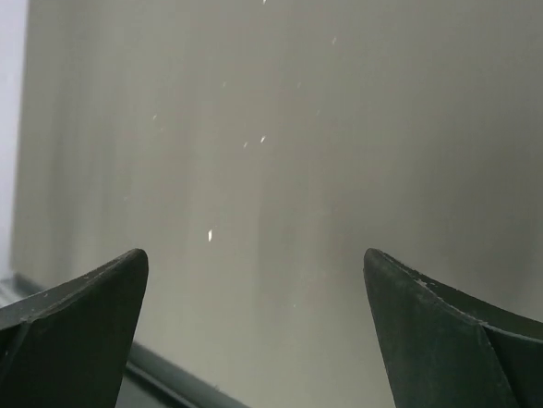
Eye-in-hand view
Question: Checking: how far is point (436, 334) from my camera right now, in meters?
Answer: Its depth is about 0.090 meters.

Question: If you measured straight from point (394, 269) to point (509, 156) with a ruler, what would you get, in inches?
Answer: My estimate is 3.7 inches.

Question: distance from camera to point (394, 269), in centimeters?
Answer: Somewhere near 11.9 centimeters.

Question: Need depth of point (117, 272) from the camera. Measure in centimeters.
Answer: That's 11.6 centimeters.

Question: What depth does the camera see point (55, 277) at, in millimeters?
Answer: 503 millimeters.

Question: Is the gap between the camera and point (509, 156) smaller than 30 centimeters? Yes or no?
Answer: yes

